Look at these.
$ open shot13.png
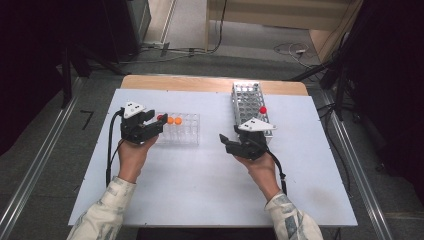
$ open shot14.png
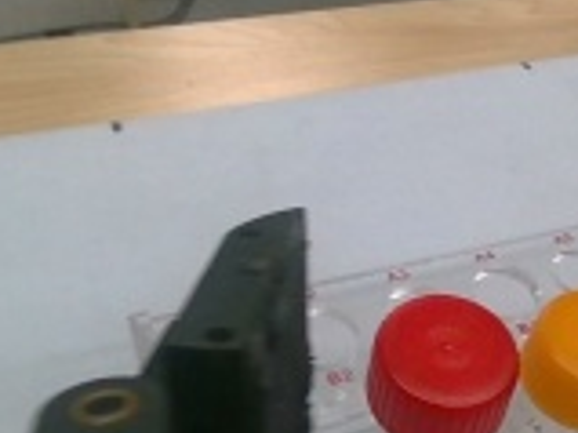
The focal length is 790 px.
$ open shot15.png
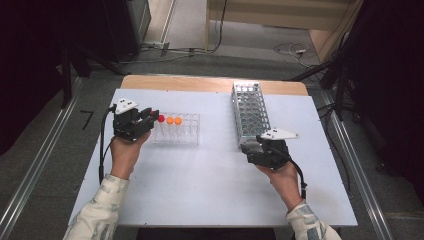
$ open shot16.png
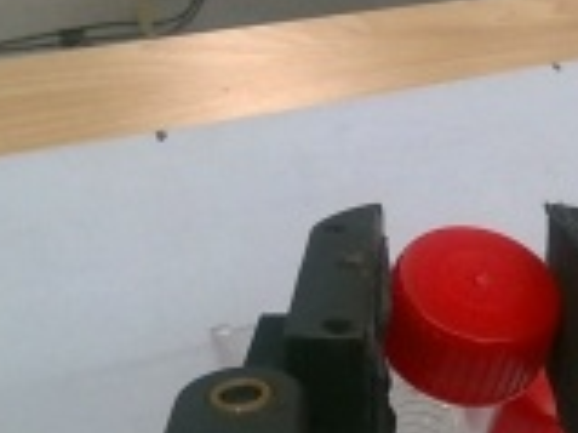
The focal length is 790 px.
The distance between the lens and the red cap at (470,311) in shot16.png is 95 millimetres.
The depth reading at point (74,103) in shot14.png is 386 millimetres.
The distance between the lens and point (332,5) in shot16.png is 1789 millimetres.
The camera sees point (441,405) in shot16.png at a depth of 99 millimetres.
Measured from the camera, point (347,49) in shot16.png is 438 millimetres away.
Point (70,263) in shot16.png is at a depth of 294 millimetres.
